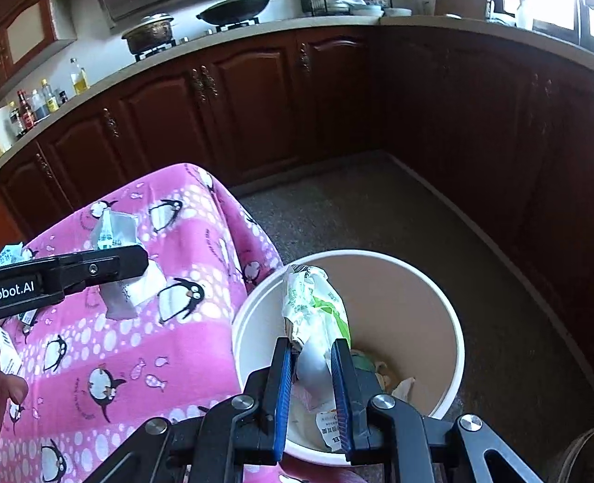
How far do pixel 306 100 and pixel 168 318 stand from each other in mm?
1178

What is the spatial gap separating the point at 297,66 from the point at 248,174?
0.556 m

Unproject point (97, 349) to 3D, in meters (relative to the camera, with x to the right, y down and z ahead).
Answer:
(-0.211, 0.104, 0.227)

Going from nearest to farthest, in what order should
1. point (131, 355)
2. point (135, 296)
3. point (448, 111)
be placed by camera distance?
point (135, 296), point (131, 355), point (448, 111)

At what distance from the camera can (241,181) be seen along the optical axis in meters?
1.336

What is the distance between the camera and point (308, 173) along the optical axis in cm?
141.2

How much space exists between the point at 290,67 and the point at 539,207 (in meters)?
1.063

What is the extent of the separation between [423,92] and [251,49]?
2.313 feet

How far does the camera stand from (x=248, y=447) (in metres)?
0.057

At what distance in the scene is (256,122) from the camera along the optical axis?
1.171 meters

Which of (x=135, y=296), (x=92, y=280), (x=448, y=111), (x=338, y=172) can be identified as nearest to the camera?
(x=92, y=280)

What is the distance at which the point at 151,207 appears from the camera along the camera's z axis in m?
0.359

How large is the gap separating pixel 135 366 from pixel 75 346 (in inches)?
4.37

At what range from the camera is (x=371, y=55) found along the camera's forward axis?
109.3cm

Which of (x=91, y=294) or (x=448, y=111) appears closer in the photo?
(x=91, y=294)

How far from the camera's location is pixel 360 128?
133.9 centimetres

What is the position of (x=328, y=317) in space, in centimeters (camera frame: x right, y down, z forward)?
(1.5, 3.6, 13.1)

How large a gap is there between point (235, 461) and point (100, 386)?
0.233m

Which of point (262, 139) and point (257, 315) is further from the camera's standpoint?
point (262, 139)

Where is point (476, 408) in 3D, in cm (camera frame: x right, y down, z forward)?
(47.4, 42.0, 53.7)

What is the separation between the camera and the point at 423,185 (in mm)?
1243

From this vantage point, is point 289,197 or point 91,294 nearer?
point 91,294

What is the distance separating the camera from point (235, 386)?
0.657 ft
